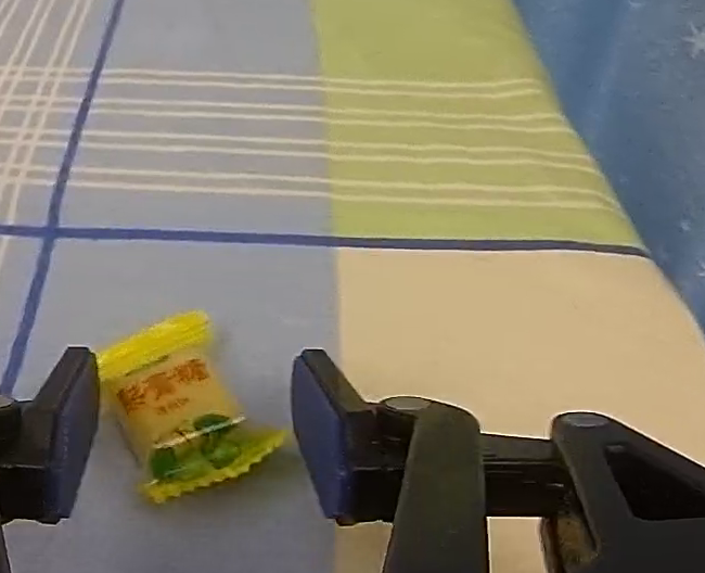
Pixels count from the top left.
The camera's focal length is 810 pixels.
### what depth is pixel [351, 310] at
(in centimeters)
Approx. 19.8 centimeters

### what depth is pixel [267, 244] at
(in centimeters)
Approx. 20.9 centimeters

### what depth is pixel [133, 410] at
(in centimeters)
Approx. 16.2 centimeters

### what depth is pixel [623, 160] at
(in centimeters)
Approx. 67.8 centimeters

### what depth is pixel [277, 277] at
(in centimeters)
Approx. 20.2 centimeters

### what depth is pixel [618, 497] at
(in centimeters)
Approx. 7.8 centimeters

